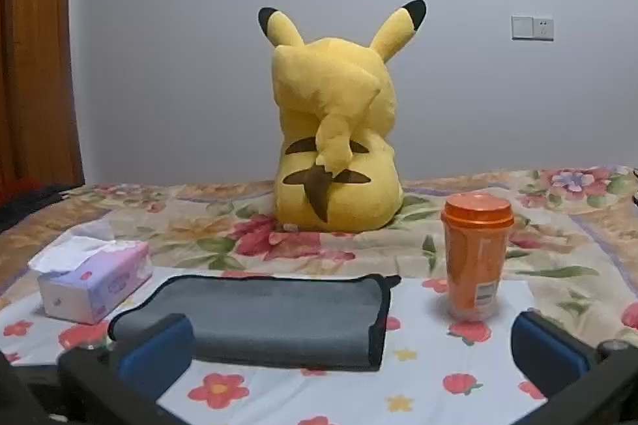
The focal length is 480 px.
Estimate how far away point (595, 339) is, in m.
0.49
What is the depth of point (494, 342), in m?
0.49
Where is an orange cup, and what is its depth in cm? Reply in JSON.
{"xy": [477, 221], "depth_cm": 49.8}
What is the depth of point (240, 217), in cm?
100.0
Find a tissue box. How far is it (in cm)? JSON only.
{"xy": [83, 294], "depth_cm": 51.0}
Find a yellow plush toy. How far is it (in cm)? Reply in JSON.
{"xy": [332, 86], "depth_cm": 80.4}
